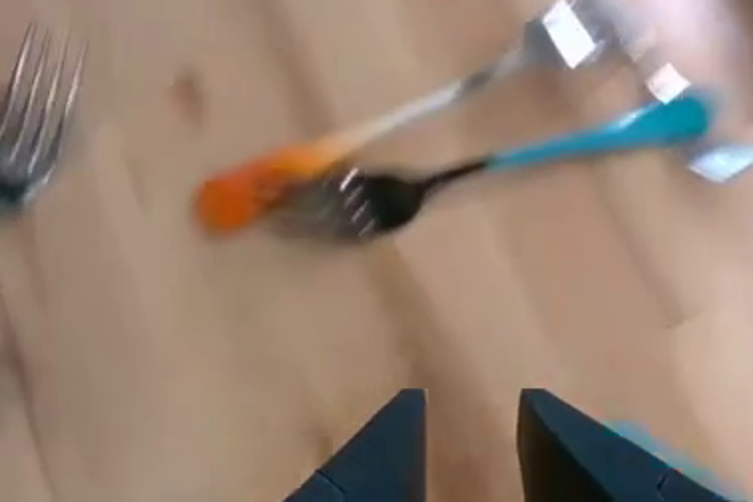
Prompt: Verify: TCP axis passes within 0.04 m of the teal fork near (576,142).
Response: no

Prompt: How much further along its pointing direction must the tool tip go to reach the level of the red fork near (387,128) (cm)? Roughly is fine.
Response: ~17 cm

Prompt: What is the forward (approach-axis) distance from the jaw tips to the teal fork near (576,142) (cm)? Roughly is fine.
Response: ~18 cm

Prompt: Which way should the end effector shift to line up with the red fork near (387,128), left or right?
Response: left

